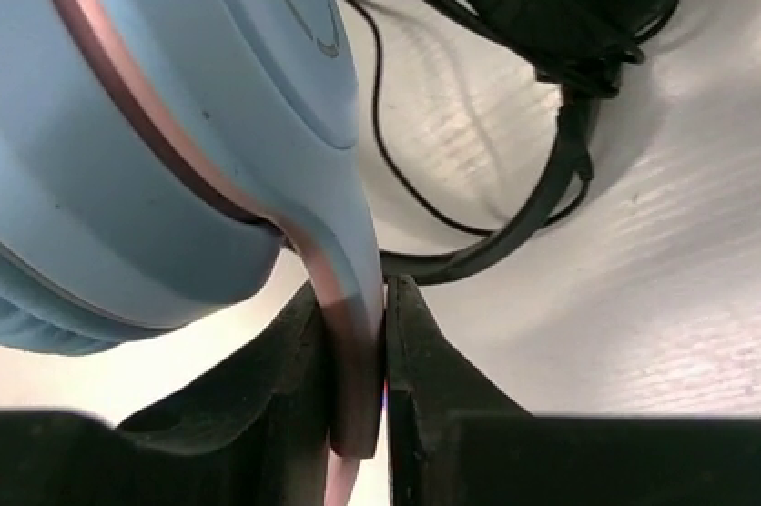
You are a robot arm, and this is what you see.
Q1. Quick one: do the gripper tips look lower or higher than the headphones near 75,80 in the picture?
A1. lower

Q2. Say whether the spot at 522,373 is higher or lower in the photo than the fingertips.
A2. lower

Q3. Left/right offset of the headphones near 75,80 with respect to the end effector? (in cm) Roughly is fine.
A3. 3 left

